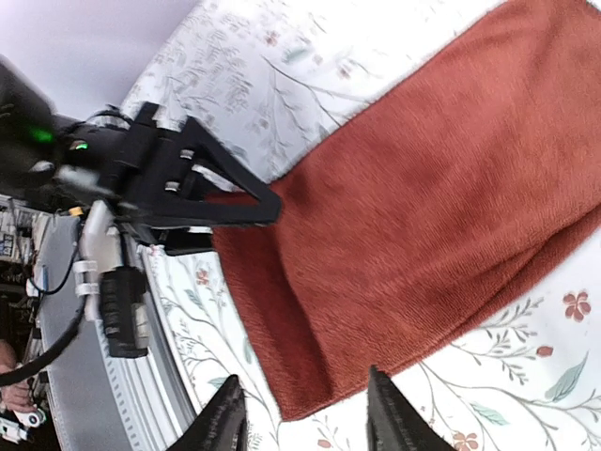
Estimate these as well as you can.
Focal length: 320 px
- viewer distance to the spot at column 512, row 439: 12.0cm
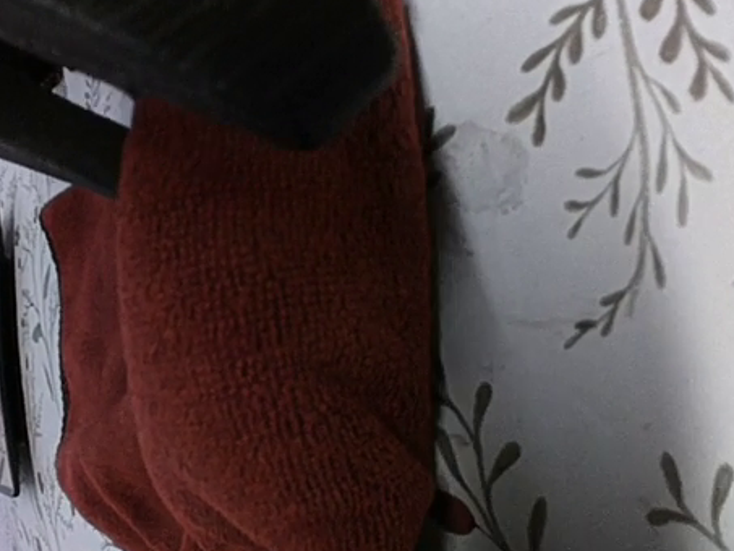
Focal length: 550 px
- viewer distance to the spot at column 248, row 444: 7.3cm
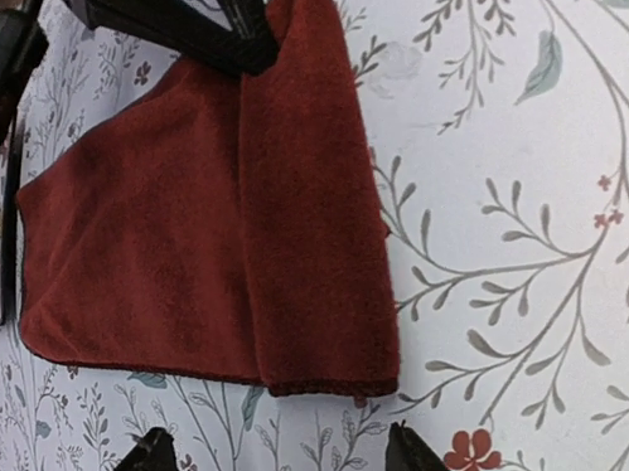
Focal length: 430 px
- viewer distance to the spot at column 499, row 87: 12.5cm
